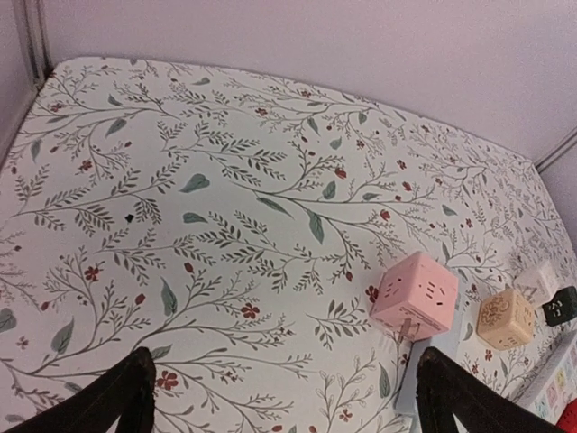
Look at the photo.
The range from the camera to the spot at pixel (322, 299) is 28 centimetres.
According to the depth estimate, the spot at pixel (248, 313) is 25 centimetres from the camera.
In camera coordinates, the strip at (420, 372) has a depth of 9 centimetres.
